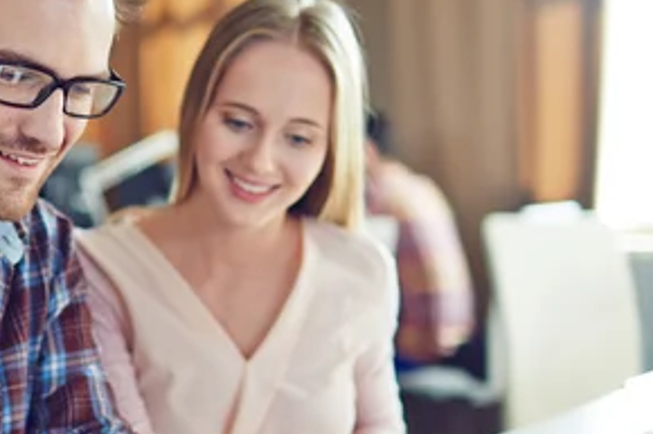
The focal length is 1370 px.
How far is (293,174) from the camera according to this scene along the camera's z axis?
6.00ft

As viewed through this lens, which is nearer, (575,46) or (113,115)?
(575,46)

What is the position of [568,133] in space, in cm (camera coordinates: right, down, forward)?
(83, -28, 484)

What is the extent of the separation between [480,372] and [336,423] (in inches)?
101

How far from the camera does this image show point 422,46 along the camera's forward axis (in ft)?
16.8

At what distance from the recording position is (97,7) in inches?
53.1

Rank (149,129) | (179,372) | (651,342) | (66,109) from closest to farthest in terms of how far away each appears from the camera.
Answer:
(66,109) < (179,372) < (651,342) < (149,129)

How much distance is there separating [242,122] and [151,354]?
0.33 meters

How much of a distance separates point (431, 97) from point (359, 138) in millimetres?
3214

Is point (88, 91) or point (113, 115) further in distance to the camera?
point (113, 115)

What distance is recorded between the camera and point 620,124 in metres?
4.77

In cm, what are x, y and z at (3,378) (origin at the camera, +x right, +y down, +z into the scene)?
(-33, 17, 138)

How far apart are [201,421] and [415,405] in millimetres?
3029

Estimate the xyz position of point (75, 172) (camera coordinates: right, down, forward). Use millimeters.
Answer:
(-790, -143, 4291)

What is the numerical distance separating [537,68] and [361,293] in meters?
3.15

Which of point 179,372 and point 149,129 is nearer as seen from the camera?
point 179,372

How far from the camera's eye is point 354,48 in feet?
6.20

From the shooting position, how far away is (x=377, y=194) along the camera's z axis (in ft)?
13.5

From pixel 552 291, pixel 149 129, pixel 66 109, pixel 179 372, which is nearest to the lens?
pixel 66 109

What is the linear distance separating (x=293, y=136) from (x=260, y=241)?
0.52ft

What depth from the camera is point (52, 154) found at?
1.35m

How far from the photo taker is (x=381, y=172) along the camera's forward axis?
4.21 meters

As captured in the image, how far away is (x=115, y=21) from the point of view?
1.42 meters
